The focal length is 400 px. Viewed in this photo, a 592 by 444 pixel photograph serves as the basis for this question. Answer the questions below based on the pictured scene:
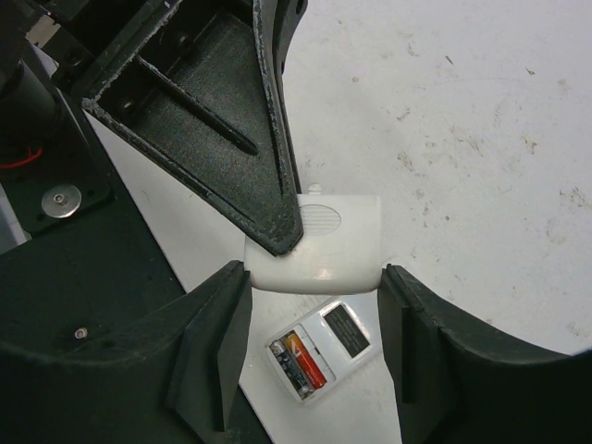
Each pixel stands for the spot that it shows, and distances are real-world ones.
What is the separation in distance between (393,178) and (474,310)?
13.4 centimetres

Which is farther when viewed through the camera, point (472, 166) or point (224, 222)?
point (472, 166)

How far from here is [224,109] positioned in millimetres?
143

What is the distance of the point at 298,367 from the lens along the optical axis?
0.291m

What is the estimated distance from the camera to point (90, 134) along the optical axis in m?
0.364

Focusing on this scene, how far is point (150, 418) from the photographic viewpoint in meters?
0.066

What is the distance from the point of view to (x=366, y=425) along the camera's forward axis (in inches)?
11.43

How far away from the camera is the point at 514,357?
6.0 centimetres

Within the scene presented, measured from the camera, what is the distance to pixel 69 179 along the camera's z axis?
340mm

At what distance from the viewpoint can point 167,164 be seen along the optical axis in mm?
137

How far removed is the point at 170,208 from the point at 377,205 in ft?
0.797

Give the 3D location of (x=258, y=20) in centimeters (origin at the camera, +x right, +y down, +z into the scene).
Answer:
(-1.3, -6.8, 13.7)

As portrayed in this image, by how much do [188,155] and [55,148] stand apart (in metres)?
0.266

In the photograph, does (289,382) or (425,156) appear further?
(425,156)

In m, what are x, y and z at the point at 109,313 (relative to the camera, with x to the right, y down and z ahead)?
(-0.139, 0.068, 0.310)

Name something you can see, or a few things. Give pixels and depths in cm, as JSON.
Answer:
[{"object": "black base plate", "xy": [44, 268], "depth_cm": 31.8}, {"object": "white remote control", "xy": [340, 339], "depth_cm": 29.4}, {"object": "white battery cover", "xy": [322, 251], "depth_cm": 13.9}]

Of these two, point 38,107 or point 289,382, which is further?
point 38,107

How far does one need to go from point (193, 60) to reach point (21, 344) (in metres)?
0.264
